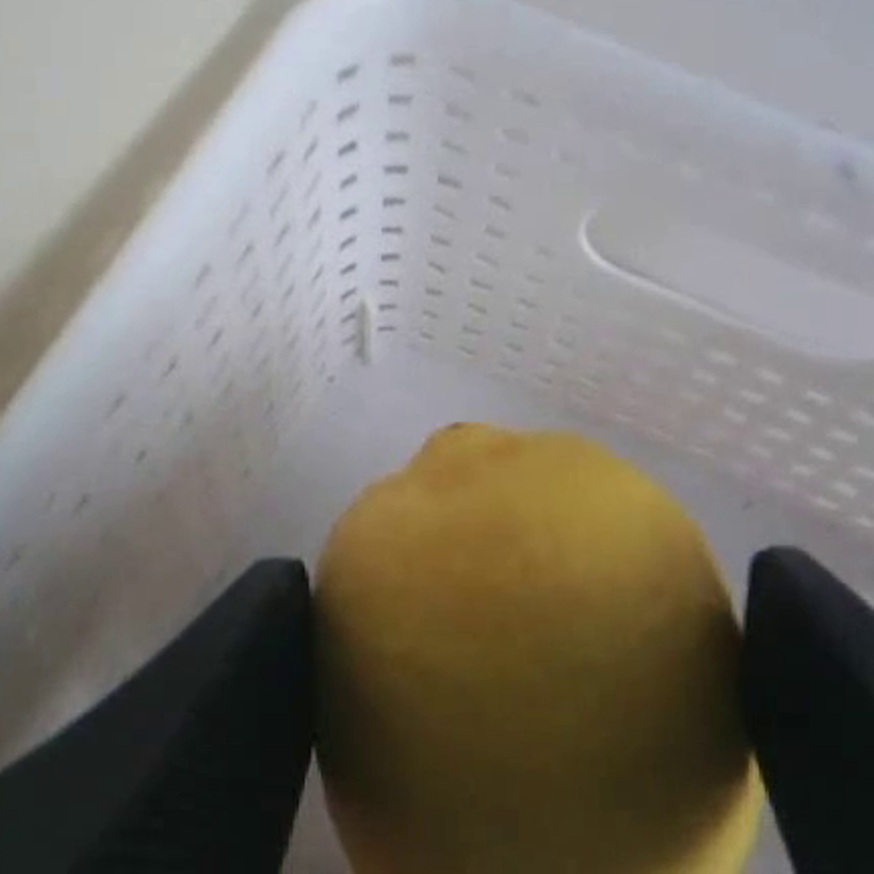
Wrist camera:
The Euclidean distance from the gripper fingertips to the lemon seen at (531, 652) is 0.7 inches.
